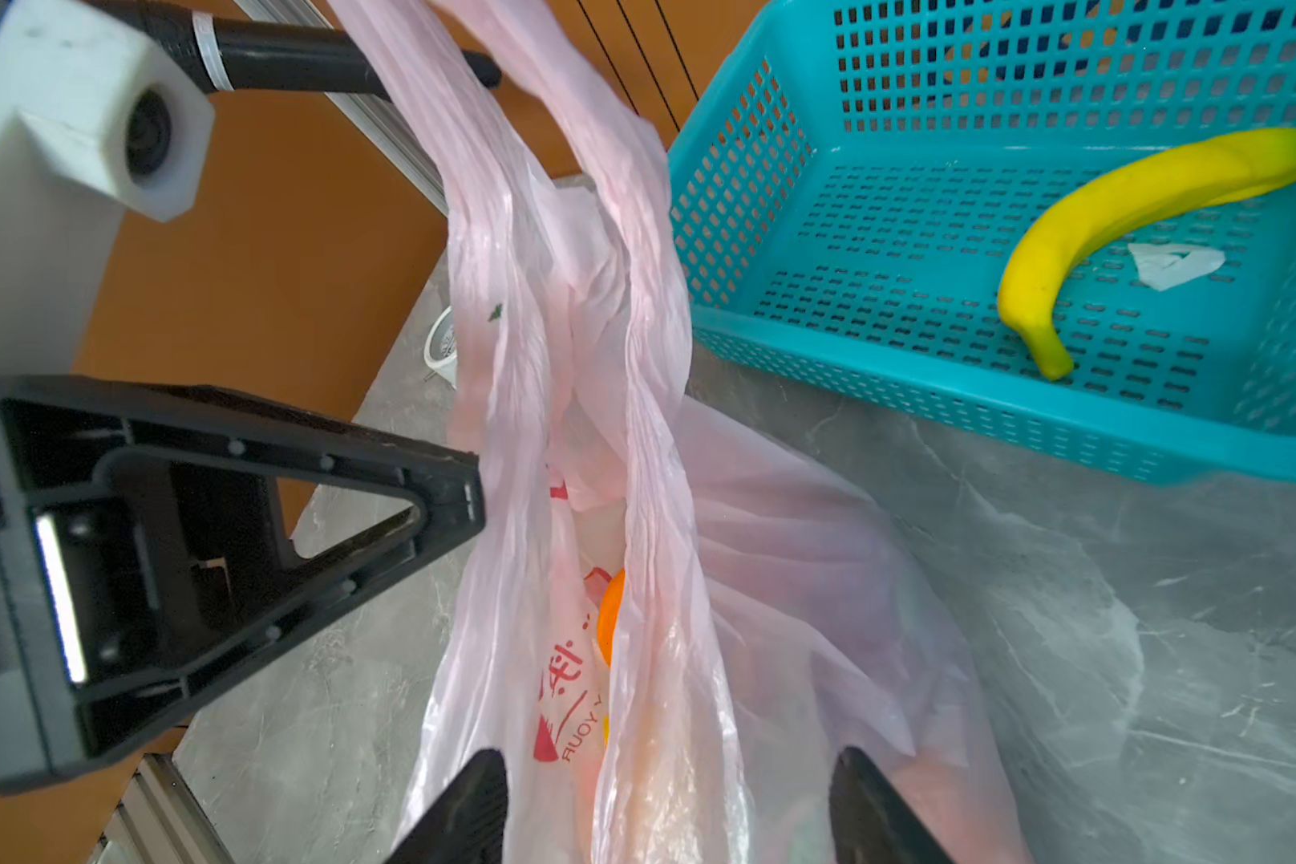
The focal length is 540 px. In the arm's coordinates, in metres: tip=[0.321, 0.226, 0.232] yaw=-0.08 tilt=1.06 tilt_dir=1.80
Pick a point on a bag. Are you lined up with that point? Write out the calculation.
Bag: pixel (714, 817)
Where the gripper would land if lowered vertically: (875, 781)
Error right in the image ≈ -0.013 m
Error up in the image ≈ -0.008 m
Image right, in the arm's axes = (cos(yaw), sin(yaw)) = (cos(-0.08), sin(-0.08)) = (0.997, -0.080)
Image up, in the arm's axes = (-sin(yaw), cos(yaw)) = (0.080, 0.997)
Move = error right * image right + error up * image up = -0.013 * (0.997, -0.080) + (-0.008) * (0.080, 0.997) = (-0.014, -0.007) m
New position = tip + move = (0.321, 0.226) + (-0.014, -0.007) = (0.307, 0.219) m
Length of the move = sqrt((-0.014)^2 + (-0.007)^2) = 0.016 m
Lined up (within 0.02 m)? 0.016 < 0.02, so yes
